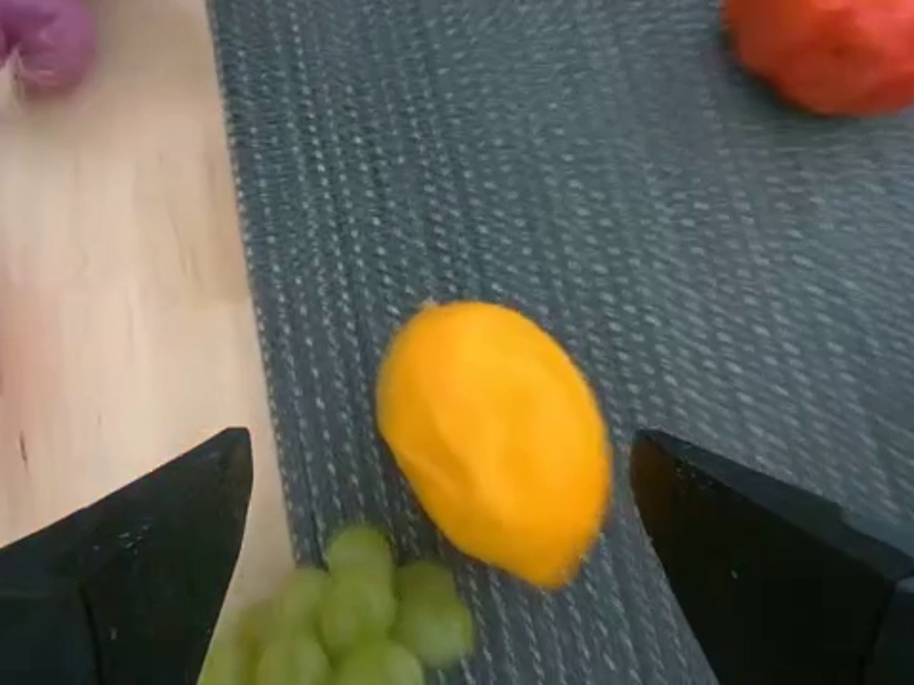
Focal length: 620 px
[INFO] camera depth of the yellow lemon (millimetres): 147
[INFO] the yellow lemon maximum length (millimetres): 77
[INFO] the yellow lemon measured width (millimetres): 51
